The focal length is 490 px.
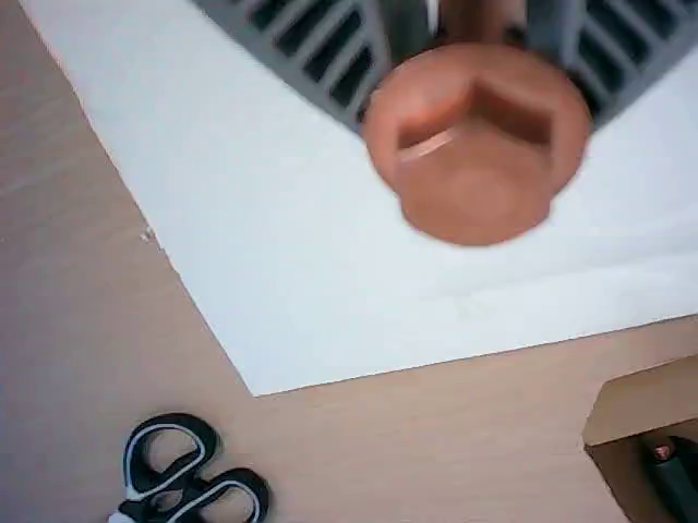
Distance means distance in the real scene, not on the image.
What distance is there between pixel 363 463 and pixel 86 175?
0.848ft

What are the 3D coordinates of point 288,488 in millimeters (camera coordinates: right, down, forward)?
(-32, 153, 326)

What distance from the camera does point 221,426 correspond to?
328 millimetres

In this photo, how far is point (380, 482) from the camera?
31.2cm

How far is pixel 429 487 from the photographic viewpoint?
306 mm

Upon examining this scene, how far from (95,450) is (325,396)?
0.141 m

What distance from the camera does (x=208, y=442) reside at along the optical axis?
31.4 cm

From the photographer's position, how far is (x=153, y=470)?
30.7cm

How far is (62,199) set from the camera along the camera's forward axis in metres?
0.334

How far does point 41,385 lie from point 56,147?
0.153 m

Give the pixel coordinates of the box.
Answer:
[644,418]

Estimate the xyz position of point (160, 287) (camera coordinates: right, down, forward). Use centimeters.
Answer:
(-11.9, 2.1, 33.5)

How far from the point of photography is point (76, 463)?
0.962 feet

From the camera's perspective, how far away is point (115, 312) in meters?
0.332

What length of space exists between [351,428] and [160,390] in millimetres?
127
